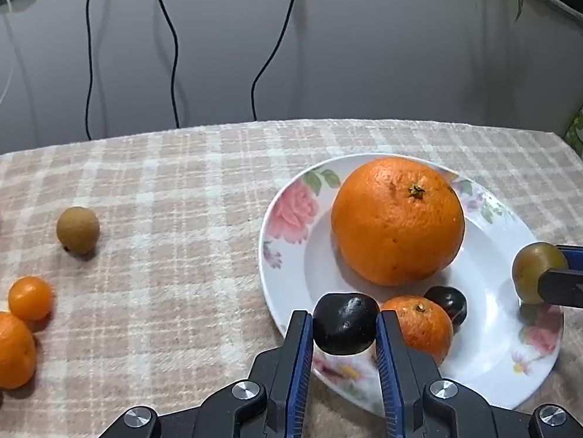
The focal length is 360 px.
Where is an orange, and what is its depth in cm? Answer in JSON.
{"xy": [398, 221], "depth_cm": 16.8}
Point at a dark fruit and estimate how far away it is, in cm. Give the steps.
Location: (343, 319)
Edge pixels: (346, 293), (346, 355)
Apparent size = 355 - 293 = 62 px
Actual size: about 2.2 cm
Depth = focal length * actual size / apparent size = 360 * 2.2 / 62 = 12.8 cm
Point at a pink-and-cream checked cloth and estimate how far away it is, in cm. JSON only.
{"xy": [158, 321], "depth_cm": 16.3}
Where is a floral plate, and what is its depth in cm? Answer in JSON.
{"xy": [502, 353], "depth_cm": 17.4}
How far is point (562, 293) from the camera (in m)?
0.154
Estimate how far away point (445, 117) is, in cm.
61.4
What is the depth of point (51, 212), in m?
0.185
